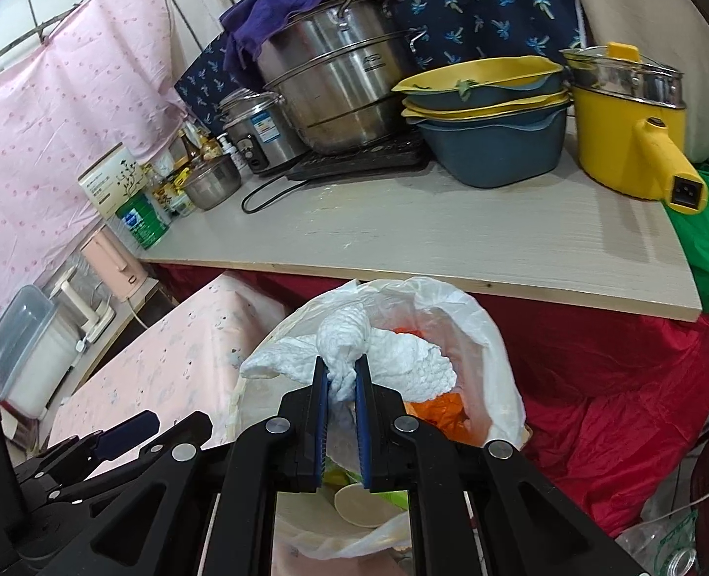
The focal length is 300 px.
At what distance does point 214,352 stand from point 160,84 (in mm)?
1243

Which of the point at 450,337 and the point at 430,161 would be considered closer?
the point at 450,337

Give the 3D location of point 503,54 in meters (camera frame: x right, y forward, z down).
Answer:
(0.314, 0.432, -0.480)

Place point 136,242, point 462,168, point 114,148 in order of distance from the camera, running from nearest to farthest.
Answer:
point 462,168 < point 114,148 < point 136,242

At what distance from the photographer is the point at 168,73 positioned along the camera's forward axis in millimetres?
884

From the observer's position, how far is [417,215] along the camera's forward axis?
1.166 feet

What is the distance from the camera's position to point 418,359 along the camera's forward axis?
147 millimetres

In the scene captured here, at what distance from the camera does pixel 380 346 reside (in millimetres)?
155

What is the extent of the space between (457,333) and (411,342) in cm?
11.5

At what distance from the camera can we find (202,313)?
0.442 metres

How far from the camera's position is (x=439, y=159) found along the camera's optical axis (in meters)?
0.382

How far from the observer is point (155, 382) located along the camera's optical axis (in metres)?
0.370

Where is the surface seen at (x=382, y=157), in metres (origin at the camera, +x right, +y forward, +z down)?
(0.045, 0.436, -0.199)

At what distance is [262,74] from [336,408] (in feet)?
1.839

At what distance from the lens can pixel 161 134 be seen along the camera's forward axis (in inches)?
39.11

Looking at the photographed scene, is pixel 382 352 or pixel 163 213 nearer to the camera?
pixel 382 352

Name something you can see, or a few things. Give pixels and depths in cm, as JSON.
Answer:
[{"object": "crumpled white paper towel", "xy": [389, 349], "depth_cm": 15.3}, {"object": "bin", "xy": [242, 403], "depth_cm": 26.9}]

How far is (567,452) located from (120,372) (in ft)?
3.058
